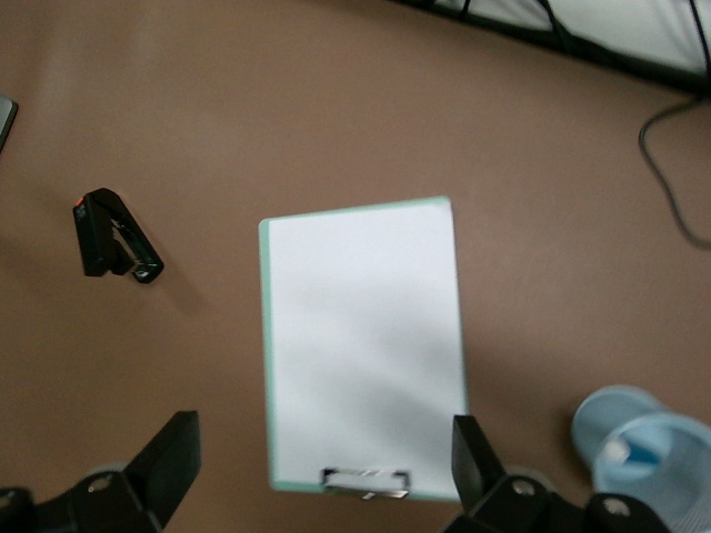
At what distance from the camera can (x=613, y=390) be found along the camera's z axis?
0.389m

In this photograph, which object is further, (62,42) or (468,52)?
(62,42)

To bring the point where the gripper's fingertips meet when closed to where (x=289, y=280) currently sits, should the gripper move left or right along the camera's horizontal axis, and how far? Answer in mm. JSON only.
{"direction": "left", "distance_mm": 67}

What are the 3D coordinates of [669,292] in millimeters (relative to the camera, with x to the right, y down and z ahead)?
(281, 22, 385)

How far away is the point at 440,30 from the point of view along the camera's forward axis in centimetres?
45.7

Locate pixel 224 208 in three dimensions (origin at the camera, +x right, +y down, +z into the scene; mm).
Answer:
(-161, -73, 519)

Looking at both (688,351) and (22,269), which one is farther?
(22,269)

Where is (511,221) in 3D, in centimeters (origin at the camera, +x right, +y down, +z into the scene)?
(15.2, -4.7, 42.6)

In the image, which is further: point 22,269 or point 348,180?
point 22,269

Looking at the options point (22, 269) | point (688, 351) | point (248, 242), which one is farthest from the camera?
point (22, 269)

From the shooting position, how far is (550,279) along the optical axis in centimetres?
41.4

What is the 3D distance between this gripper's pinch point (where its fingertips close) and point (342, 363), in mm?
305

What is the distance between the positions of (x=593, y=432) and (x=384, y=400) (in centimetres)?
19.4

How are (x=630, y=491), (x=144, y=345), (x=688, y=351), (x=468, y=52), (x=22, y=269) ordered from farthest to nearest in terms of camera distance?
(x=22, y=269)
(x=144, y=345)
(x=468, y=52)
(x=688, y=351)
(x=630, y=491)

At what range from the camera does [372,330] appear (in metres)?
0.459

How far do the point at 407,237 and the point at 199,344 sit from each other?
0.281m

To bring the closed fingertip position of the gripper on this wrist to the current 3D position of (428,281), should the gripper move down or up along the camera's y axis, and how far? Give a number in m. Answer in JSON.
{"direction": "up", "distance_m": 0.046}

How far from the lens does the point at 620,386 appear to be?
391 millimetres

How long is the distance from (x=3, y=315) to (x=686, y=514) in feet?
2.661

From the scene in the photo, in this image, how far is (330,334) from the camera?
0.472 m

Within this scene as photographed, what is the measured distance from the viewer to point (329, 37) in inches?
19.41

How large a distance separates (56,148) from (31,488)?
467 millimetres

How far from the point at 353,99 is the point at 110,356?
445mm

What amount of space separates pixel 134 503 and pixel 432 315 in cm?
36.4

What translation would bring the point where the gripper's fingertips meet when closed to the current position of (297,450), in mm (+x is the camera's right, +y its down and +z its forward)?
(-57, 142, 311)

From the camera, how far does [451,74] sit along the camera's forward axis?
45.1 cm

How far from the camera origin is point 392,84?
46.9 centimetres
